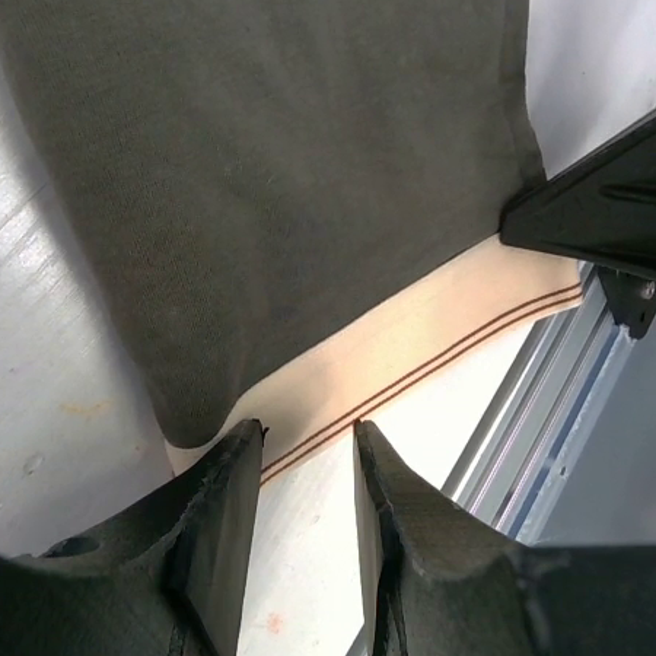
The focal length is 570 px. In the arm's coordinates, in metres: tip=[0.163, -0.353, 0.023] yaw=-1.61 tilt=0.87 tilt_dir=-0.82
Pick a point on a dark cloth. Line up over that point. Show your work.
Dark cloth: pixel (268, 152)
Spot straight below the gripper: (275, 412)
Error right in the image ≈ -0.003 m
Error up in the image ≈ 0.069 m
Image right, in the arm's axes = (cos(yaw), sin(yaw)) = (cos(-1.61), sin(-1.61)) = (-0.039, -0.999)
Image up, in the arm's axes = (-sin(yaw), cos(yaw)) = (0.999, -0.039)
Move = error right × image right + error up × image up = -0.003 × (-0.039, -0.999) + 0.069 × (0.999, -0.039) = (0.069, 0.000) m
New position = tip + move = (0.163, -0.353) + (0.069, 0.000) = (0.232, -0.353) m
Distance to move = √(0.069² + 0.000²) = 0.069 m
Already lined up (within 0.02 m)? 0.069 ≥ 0.02, so no
